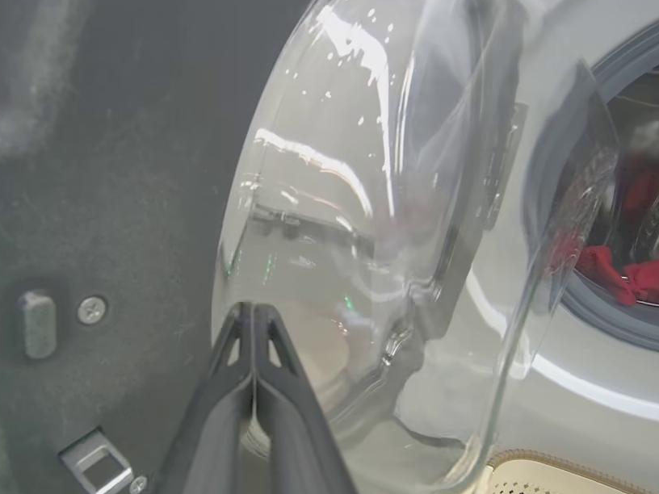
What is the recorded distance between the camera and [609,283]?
18.23 inches

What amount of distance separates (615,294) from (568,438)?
0.600 feet

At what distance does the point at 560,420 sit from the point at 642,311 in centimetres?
15.5

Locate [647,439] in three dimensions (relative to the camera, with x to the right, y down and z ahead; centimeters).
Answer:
(34.1, 20.8, 46.7)

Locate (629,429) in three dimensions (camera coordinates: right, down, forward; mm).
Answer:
(323, 198, 470)

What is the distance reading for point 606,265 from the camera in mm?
484

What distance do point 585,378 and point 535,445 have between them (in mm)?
98

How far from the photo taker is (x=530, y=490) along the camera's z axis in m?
0.50

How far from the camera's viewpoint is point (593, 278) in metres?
0.45

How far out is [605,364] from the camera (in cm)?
46.8

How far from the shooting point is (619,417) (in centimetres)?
47.0

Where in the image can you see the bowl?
(388, 209)

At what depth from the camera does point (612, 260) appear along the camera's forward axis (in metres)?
0.49

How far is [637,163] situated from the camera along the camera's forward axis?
441 mm
